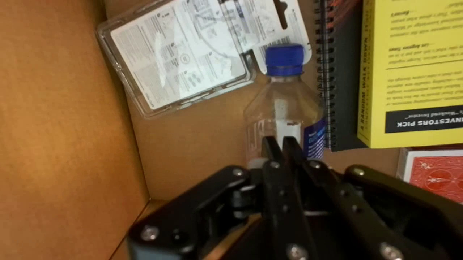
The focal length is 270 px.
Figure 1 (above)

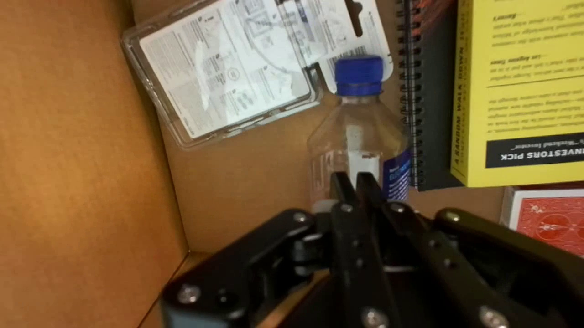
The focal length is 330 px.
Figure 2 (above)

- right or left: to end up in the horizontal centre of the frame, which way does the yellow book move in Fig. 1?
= left
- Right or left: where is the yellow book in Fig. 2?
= right
